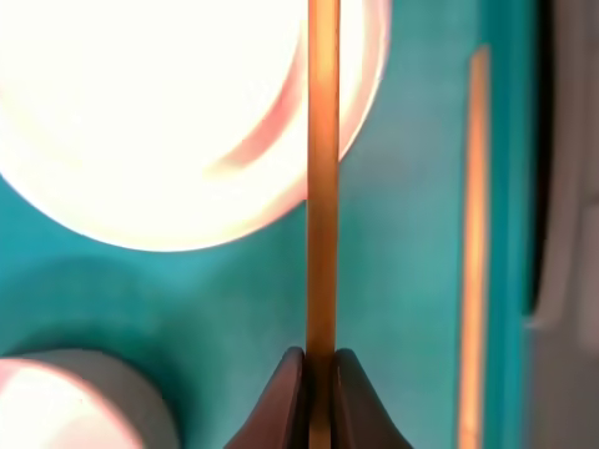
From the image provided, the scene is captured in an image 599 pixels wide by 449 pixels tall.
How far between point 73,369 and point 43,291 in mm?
51

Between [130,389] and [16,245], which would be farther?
[16,245]

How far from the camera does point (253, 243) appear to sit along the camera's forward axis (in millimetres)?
192

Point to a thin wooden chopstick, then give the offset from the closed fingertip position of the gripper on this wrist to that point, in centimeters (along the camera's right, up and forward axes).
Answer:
[322,175], offset (0.0, 4.4, -1.6)

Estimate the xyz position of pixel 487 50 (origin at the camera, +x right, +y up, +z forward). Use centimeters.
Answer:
(8.4, 7.8, 17.6)

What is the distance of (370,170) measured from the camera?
7.28 inches

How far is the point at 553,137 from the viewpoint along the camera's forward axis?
0.169 meters

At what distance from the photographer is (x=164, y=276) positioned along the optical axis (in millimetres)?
197

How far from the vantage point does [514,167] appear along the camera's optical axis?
17.0 cm

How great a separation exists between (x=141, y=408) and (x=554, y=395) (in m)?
0.181

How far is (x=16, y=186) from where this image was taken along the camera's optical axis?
179 mm

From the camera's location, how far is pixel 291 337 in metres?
0.191

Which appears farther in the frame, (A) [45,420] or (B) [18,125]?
(A) [45,420]

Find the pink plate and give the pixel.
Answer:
(136, 112)

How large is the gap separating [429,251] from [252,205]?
83 mm

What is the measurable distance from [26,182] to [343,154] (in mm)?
139

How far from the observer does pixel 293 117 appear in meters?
0.173

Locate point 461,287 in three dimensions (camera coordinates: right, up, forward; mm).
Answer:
(74, -29, 181)

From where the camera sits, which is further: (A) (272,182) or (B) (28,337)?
(B) (28,337)
